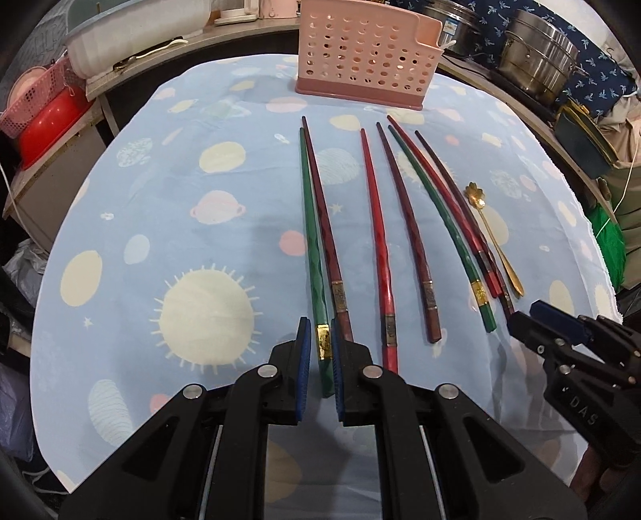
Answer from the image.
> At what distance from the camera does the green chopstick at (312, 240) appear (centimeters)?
16.6
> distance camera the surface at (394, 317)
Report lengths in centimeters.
14.3
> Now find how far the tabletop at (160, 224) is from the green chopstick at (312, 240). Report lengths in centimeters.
12.1
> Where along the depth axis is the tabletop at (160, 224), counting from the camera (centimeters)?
16.2
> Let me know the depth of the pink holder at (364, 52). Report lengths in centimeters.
21.7
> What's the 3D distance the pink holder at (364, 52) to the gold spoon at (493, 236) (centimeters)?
25.6
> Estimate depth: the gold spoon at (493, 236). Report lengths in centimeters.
18.9
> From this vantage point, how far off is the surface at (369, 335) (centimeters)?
13.9
